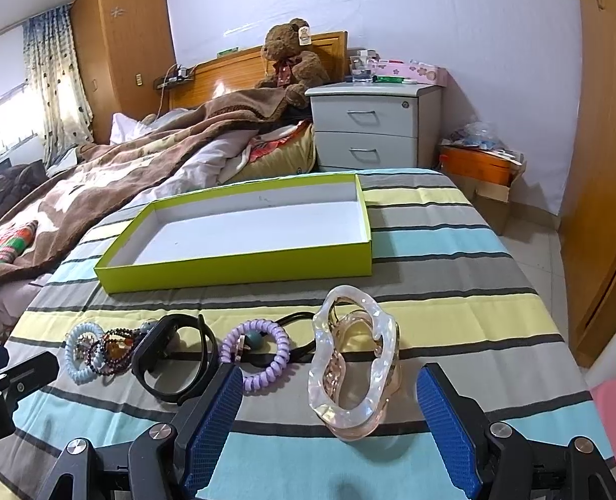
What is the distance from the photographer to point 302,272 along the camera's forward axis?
25.2 cm

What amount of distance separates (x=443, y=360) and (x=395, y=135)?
92.1 cm

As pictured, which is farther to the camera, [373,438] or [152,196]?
[152,196]

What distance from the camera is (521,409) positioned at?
0.13 m

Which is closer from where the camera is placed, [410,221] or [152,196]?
[410,221]

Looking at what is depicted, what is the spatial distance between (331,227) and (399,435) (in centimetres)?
22.1

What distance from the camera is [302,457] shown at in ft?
0.45

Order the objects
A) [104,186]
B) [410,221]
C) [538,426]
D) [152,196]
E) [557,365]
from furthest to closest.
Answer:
1. [104,186]
2. [152,196]
3. [410,221]
4. [557,365]
5. [538,426]

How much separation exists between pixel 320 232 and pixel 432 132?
1.01m

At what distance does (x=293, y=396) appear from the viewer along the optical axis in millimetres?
170

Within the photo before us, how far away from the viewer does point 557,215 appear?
1093 millimetres

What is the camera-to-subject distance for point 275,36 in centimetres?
110.2

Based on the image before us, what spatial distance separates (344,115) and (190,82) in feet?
4.71

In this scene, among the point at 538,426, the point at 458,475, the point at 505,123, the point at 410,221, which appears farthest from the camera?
the point at 505,123

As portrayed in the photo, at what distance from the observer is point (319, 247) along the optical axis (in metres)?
0.24

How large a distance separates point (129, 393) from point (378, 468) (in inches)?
6.91

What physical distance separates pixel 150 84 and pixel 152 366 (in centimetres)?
235.9

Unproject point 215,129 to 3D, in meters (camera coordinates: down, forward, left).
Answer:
(-0.394, 0.918, 0.297)

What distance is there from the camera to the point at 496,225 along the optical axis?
110.5 centimetres

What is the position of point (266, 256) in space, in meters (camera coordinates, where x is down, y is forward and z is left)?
(0.005, 0.244, 0.033)

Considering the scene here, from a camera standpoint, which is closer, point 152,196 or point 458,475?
point 458,475

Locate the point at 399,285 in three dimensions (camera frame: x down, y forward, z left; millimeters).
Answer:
(27, 238, -73)

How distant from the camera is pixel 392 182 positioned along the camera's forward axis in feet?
1.33
